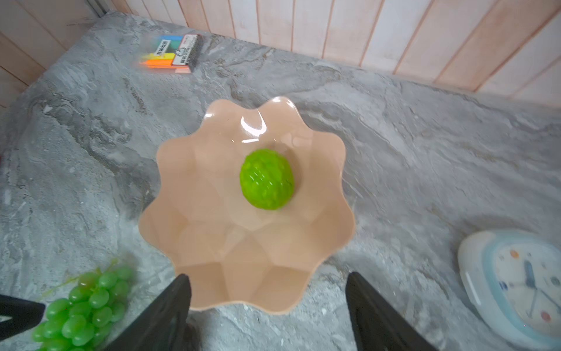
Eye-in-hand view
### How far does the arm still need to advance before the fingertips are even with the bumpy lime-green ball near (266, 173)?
Close to 14.5 cm.

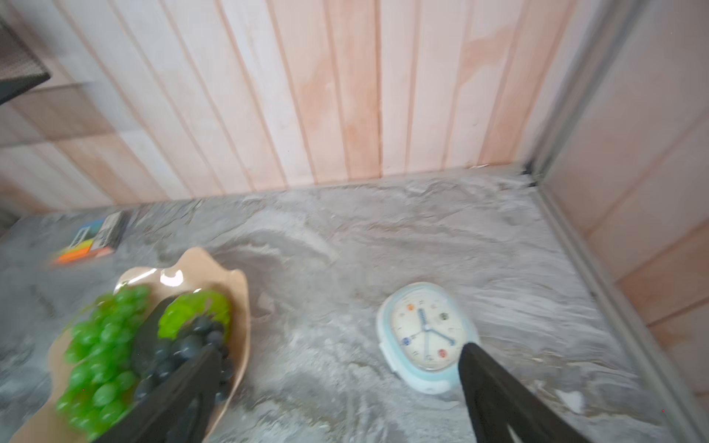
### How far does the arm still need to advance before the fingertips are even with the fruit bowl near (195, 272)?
Close to 23.0 cm.

